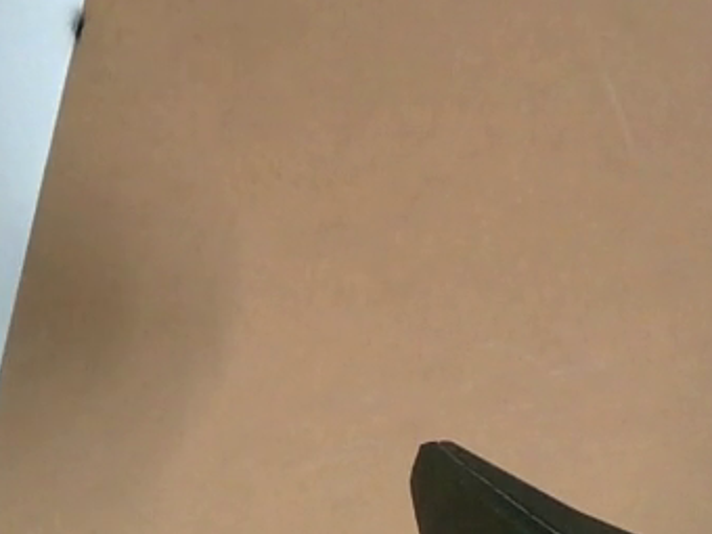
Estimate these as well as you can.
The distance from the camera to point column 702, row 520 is 33.5 cm.
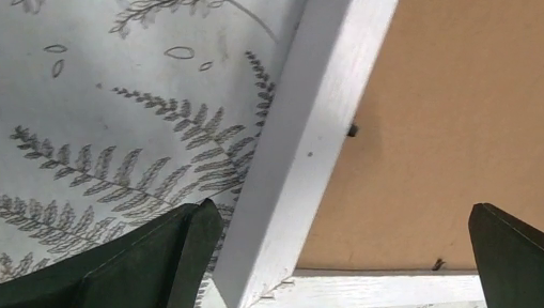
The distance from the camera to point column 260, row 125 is 17.3 cm.
